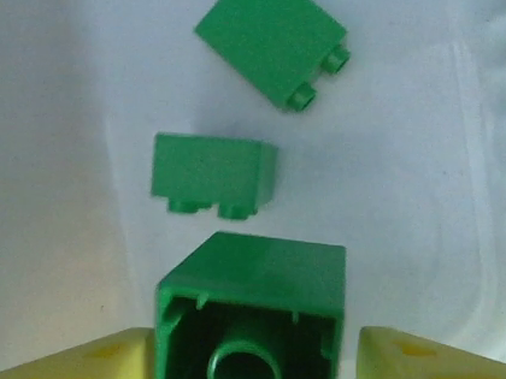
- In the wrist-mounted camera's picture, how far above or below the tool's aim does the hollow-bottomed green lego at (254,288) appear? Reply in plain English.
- Jog 1.6 centimeters up.
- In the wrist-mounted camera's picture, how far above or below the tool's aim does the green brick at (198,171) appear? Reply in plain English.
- Jog 1.2 centimeters up.
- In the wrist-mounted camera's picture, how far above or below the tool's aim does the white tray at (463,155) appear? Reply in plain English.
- Jog 1.1 centimeters up.
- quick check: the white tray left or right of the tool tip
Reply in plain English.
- right
